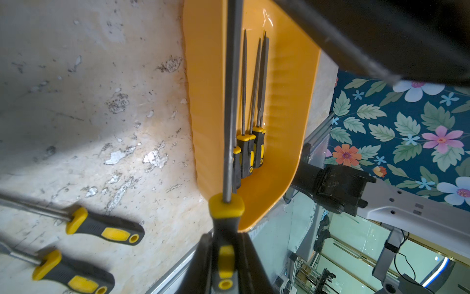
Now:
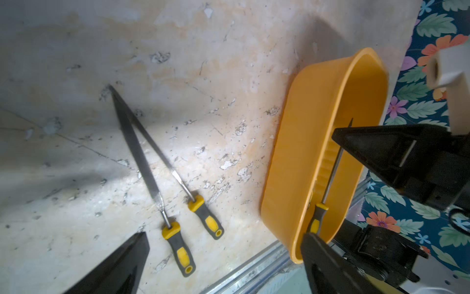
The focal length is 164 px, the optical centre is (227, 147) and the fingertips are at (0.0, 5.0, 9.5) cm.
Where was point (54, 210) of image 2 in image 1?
out of view
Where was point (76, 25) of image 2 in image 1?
out of view
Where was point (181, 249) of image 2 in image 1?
[74, 278]
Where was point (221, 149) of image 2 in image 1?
[93, 140]
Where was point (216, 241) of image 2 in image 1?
[143, 242]
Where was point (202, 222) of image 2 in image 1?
[99, 237]
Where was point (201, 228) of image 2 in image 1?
[106, 241]
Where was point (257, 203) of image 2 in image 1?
[193, 183]
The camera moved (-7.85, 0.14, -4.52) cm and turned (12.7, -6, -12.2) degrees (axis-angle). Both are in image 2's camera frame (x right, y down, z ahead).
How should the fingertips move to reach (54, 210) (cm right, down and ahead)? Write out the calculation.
Same point in image 1: out of view, so can't triangulate
Estimated depth ≈ 10.9 cm
Right of the camera ≈ -11.5 cm
Down from the camera ≈ 3.9 cm
From the fingertips = (right, down, depth) - fingertips = (-11.5, 3.9, 10.9) - (0.0, 5.0, 9.5) = (-11.5, -1.1, 1.4) cm
Between the fingers? no
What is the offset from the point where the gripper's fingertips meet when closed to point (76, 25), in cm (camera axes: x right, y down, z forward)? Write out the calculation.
Same point in image 1: out of view, so can't triangulate
Estimated depth ≈ 9.3 cm
Right of the camera ≈ -8.6 cm
Down from the camera ≈ -6.6 cm
From the fingertips = (right, down, depth) - fingertips = (-8.6, -6.6, 9.3) - (0.0, 5.0, 9.5) = (-8.6, -11.6, -0.2) cm
Between the fingers? no
